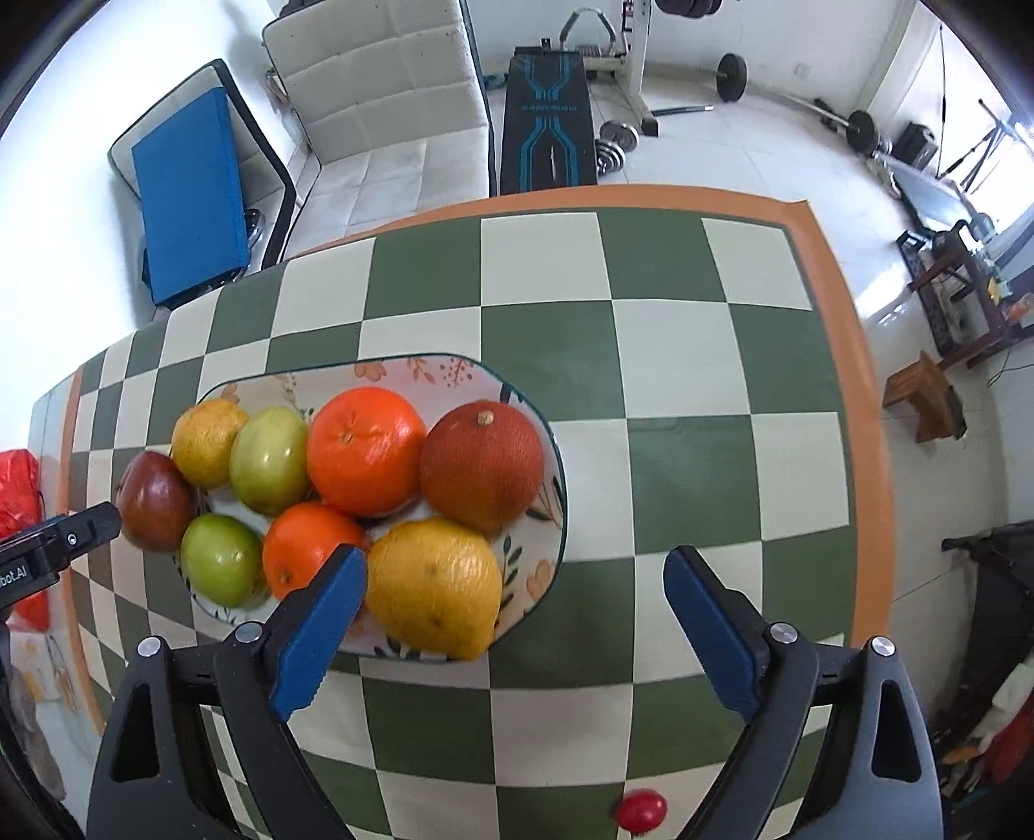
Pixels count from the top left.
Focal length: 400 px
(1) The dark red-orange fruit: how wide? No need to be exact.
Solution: 5 centimeters.
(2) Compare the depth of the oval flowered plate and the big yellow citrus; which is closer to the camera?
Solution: The big yellow citrus.
